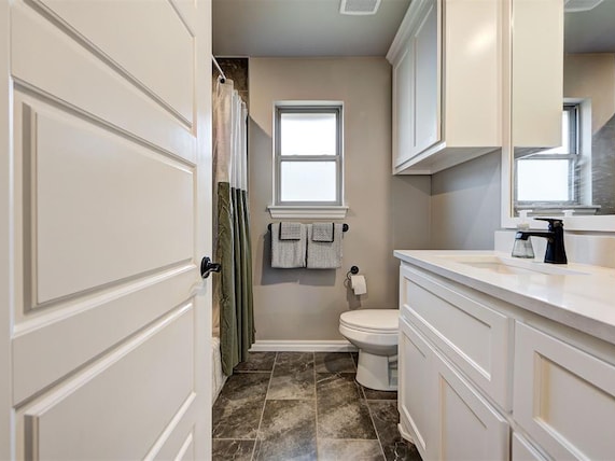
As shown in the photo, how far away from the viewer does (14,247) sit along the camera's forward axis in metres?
0.34

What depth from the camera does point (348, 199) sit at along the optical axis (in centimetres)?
246

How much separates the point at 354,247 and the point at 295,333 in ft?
2.78

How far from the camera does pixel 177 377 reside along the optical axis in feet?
2.48

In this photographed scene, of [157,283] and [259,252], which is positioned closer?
[157,283]

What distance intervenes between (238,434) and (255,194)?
1.61 m

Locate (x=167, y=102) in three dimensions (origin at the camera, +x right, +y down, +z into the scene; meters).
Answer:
(-0.33, -0.30, 0.71)

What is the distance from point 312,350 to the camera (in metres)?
2.44

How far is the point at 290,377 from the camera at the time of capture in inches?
81.0

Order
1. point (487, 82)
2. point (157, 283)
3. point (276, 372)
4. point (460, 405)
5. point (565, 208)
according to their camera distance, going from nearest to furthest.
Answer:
point (157, 283) → point (460, 405) → point (565, 208) → point (487, 82) → point (276, 372)

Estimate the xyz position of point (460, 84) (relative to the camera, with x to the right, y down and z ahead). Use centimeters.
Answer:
(75, -72, 151)

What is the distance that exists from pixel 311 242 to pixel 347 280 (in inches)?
16.8

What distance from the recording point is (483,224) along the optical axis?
67.6 inches

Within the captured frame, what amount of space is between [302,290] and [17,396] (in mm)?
2161

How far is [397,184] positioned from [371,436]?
1.73 metres

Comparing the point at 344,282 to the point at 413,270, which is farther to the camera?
the point at 344,282

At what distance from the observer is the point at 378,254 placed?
8.10ft

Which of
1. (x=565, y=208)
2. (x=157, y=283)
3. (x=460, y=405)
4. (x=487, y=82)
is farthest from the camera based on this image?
(x=487, y=82)

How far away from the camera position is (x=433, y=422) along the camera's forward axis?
3.63 ft

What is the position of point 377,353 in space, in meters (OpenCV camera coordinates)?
(0.44, 0.77, 1.90)

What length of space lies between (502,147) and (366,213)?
110 centimetres

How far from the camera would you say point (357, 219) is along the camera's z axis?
2.46m

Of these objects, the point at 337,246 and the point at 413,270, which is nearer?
the point at 413,270
